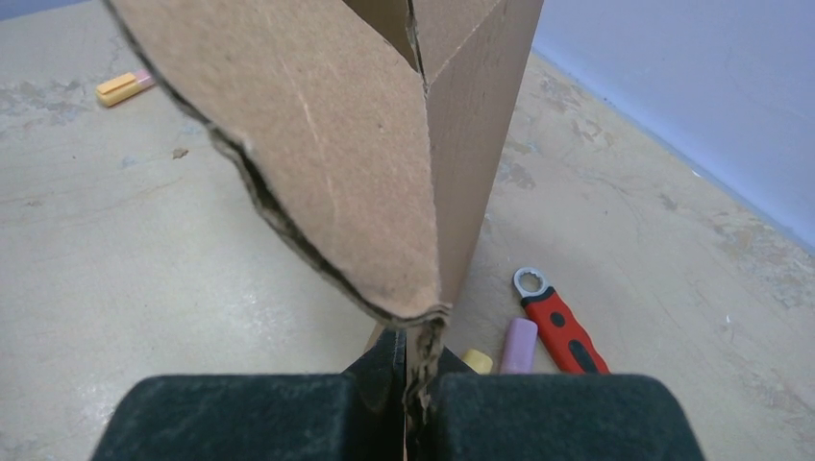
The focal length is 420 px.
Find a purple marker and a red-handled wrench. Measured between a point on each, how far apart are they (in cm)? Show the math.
Purple marker: at (522, 331), depth ~ 34.4 cm
Red-handled wrench: at (564, 336), depth ~ 34.4 cm
Gap in the image plane ~ 3.5 cm
Depth gap = 34.4 - 34.4 = 0.0 cm
Distance = sqrt(gap in the image plane**2 + depth gap**2) = sqrt(3.5**2 + 0.0**2) = 3.5 cm
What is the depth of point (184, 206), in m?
0.40
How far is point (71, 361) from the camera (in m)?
0.32
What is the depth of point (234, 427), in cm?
3.2
